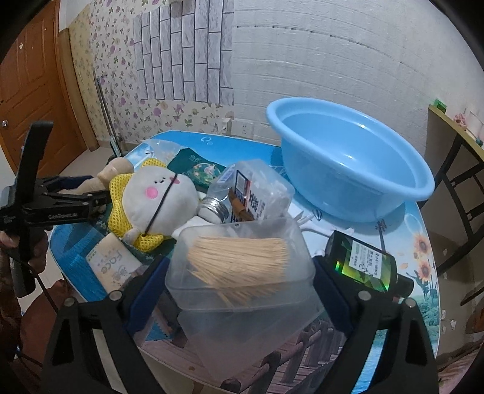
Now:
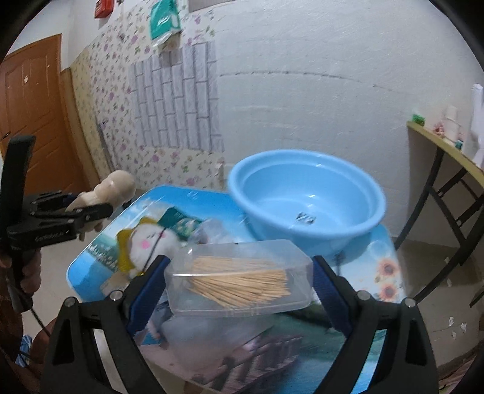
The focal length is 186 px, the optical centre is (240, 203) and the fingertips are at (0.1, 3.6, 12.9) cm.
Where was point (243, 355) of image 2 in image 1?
[289, 349]
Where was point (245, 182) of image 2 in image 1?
[282, 123]
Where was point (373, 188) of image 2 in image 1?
[419, 160]
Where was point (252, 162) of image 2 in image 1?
[288, 104]
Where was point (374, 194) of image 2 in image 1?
[421, 166]
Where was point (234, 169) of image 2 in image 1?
[270, 107]
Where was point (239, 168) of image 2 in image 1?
[276, 106]
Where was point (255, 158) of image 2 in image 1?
[290, 100]
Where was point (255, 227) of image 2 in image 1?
[291, 176]
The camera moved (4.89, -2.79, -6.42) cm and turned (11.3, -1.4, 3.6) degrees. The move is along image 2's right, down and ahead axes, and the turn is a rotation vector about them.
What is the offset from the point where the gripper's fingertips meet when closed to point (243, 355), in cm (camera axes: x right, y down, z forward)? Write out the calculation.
In image 1: (289, 349)
Lens distortion: too large to triangulate
Estimated depth ≈ 15.3 cm
Right of the camera ≈ 0.3 cm
Down from the camera ≈ 16.6 cm
Offset = (right, down, depth) - fingertips = (0.3, 16.6, 15.3) - (0.1, 3.6, 12.9) = (0.2, 13.0, 2.4) cm
If I closed now, would that point be between the fingertips? no
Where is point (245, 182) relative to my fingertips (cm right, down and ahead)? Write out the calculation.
In image 1: (282, 123)
Lens distortion: too large to triangulate
Estimated depth ≈ 31.3 cm
Right of the camera = (x - centre x) * depth / focal length = (245 - 240) * 31.3 / 186 = 0.8 cm
Down from the camera = (y - centre y) * depth / focal length = (182 - 203) * 31.3 / 186 = -3.5 cm
Offset = (right, down, depth) - fingertips = (0.8, -3.5, 31.3) - (0.1, 3.6, 12.9) = (0.7, -7.1, 18.4) cm
If I closed now, would that point be between the fingertips? no
